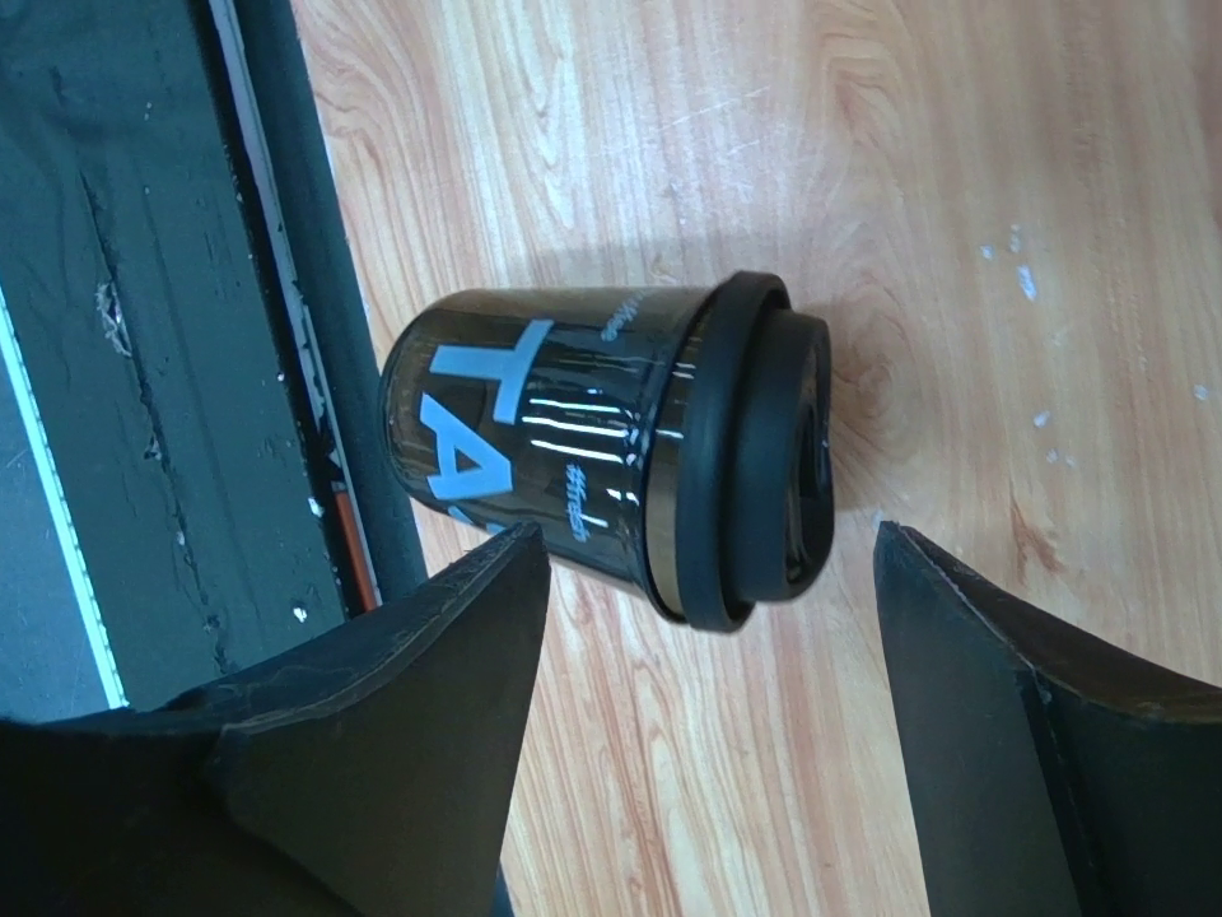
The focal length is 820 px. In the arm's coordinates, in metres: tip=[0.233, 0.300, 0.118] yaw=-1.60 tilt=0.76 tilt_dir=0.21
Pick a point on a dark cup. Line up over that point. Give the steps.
Dark cup: at (610, 412)
Spot straight below the gripper: (735, 519)
Gap right in the picture ≈ -0.029 m
Gap up in the picture ≈ 0.022 m
Picture right, in the arm's axes = (cos(yaw), sin(yaw)) = (cos(-1.60), sin(-1.60)) = (-0.029, -1.000)
Picture up, in the arm's axes = (-sin(yaw), cos(yaw)) = (1.000, -0.029)
Move = gap right × picture right + gap up × picture up = -0.029 × (-0.029, -1.000) + 0.022 × (1.000, -0.029) = (0.023, 0.028) m
New position = tip + move = (0.233, 0.300) + (0.023, 0.028) = (0.256, 0.328) m
Distance to move = √(0.023² + 0.028²) = 0.036 m
Already lined up (within 0.02 m)? 0.036 ≥ 0.02, so no
